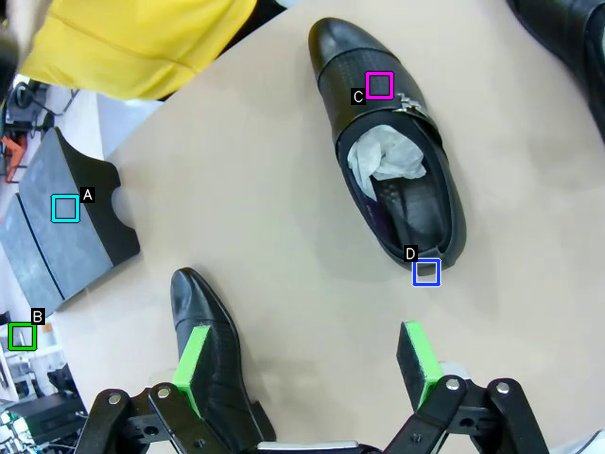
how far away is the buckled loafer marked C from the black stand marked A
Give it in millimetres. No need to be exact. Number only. 487
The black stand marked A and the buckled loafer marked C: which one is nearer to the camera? buckled loafer
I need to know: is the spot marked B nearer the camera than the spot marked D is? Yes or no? No
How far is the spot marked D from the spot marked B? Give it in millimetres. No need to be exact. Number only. 4583
